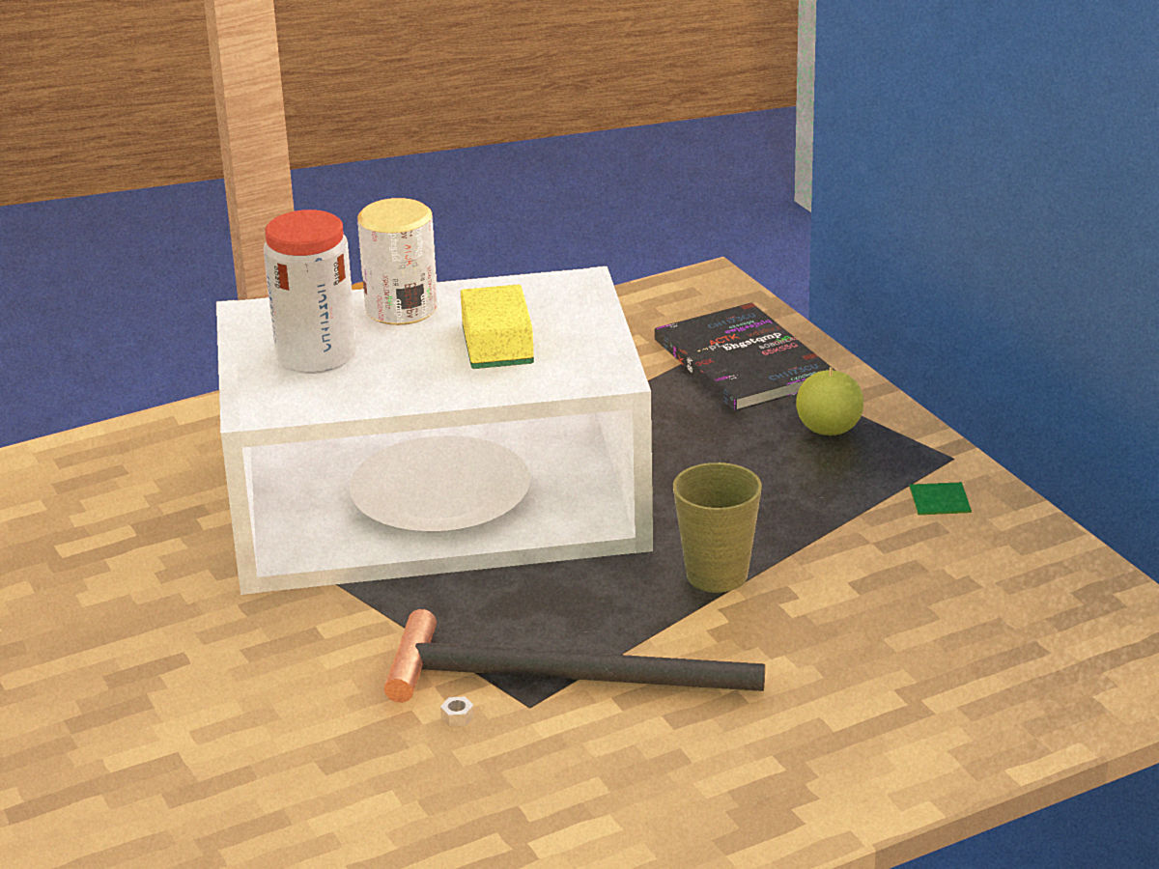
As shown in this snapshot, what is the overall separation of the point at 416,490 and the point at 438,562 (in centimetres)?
12.4

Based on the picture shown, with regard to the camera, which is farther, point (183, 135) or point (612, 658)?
point (183, 135)

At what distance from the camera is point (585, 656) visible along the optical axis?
216.3 centimetres

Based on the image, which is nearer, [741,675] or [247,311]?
[741,675]

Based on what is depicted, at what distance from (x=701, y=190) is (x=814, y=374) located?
109.33 inches

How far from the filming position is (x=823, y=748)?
6.823 ft

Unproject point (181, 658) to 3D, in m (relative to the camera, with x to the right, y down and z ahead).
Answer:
(-0.374, 0.211, 2.222)

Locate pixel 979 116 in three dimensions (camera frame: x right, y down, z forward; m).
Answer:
(0.436, -0.347, 2.582)

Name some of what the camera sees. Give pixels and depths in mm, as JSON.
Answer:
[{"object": "book", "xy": [741, 354], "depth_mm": 2665}, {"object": "plate", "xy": [439, 483], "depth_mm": 2434}]

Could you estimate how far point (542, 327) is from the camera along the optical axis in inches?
93.63

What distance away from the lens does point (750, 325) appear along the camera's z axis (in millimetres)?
2724

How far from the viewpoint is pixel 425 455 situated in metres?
2.472

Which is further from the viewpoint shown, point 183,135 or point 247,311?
point 183,135

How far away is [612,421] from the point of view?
7.960 feet

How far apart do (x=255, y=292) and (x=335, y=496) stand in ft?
4.525

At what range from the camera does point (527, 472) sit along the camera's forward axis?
7.959 ft

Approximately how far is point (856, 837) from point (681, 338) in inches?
33.84

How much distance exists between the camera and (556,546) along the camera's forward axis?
7.661 ft
